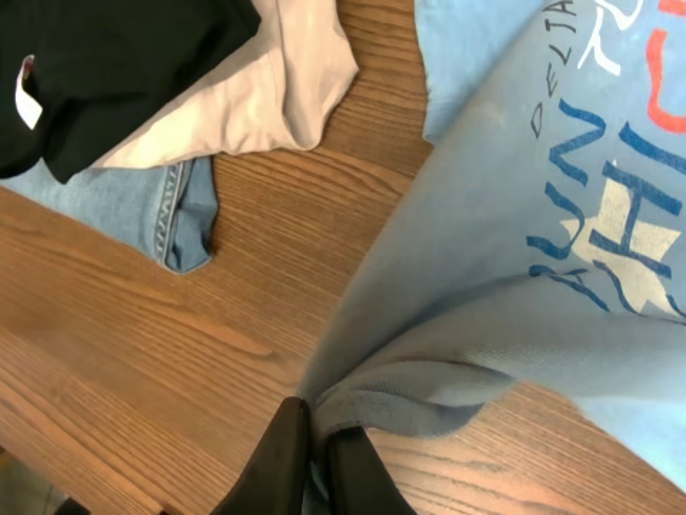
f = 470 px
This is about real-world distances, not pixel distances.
> How far are pixel <525, 424> and pixel <122, 285> from each other? No need to be exact. Spell it out.
Three hundred forty-three millimetres.
> Is it more than 220 millimetres from the camera to pixel <525, 424>? Reply YES or NO.
YES.
> Pixel <206, 122> or pixel <47, 326>: which one is nearer the camera?
Pixel <206, 122>.
> I want to know how far pixel <122, 285> is from the camera. No need to be exact. Spell it out.
Four hundred seven millimetres.
> what is distance of pixel <126, 296> to the camera
No need to be exact. Spell it out.
Four hundred six millimetres.
> How far does pixel <525, 491> lie from the point of view of this shot? No need to be exact. Spell it out.
Three hundred sixteen millimetres.
